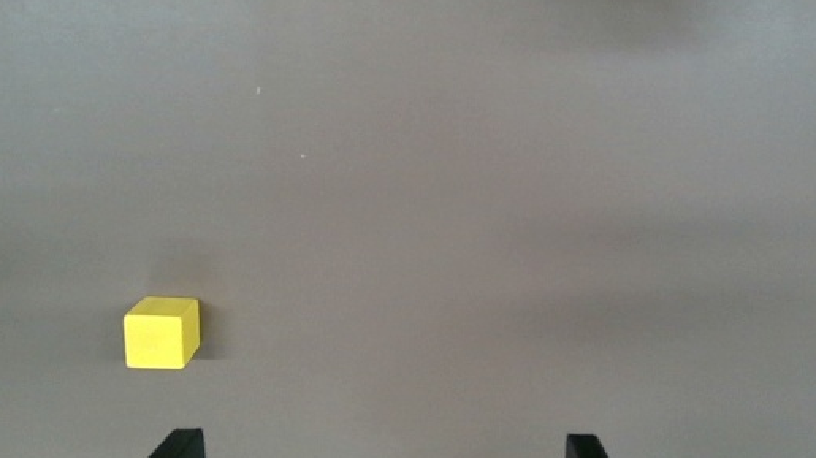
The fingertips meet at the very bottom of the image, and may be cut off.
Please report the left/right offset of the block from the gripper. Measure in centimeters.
left 22.2
